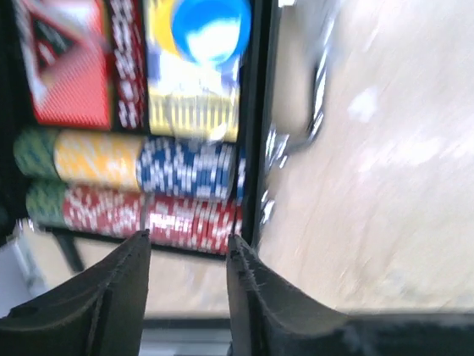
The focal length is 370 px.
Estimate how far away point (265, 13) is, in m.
0.211
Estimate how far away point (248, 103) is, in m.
0.232
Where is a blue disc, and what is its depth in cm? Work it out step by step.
Location: (211, 23)
Opposite edges: (174, 11), (250, 31)
Apparent size = sqrt((250 - 174)^2 + (31 - 11)^2) = 79 px
Actual size ≈ 4.9 cm
Depth = focal length * actual size / apparent size = 370 * 4.9 / 79 = 22.9 cm
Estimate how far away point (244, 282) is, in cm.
9.3
